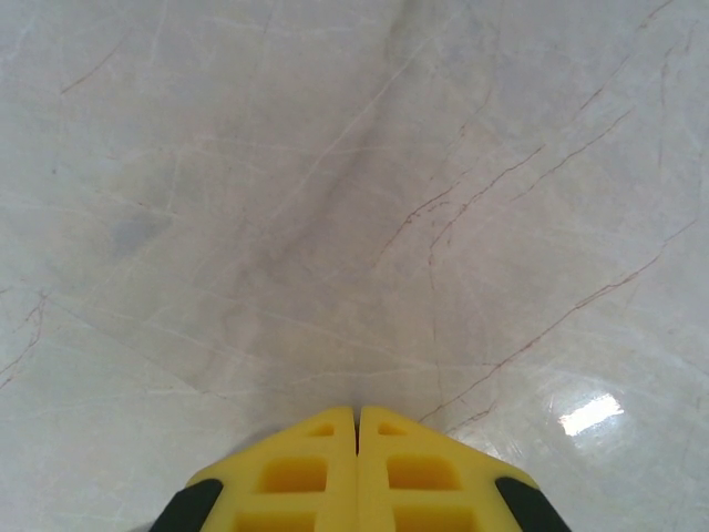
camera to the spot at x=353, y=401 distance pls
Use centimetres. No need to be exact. 10 cm
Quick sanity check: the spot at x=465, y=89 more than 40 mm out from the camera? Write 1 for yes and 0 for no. 1
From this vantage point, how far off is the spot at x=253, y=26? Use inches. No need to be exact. 3 in
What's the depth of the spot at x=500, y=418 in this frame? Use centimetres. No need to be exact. 9 cm
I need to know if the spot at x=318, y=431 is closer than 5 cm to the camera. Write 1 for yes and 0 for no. 0
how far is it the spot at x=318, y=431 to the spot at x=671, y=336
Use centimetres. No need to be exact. 8 cm
